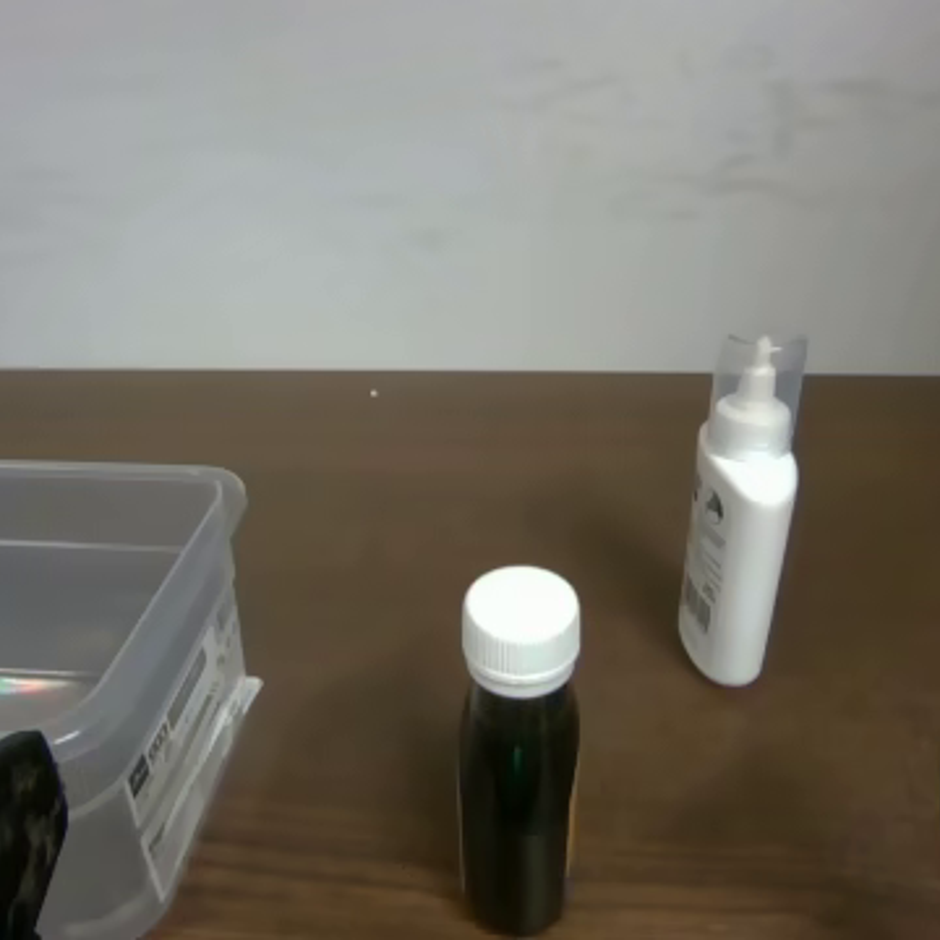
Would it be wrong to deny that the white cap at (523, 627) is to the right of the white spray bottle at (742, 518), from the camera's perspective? no
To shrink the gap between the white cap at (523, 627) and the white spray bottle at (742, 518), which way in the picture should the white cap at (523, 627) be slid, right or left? right
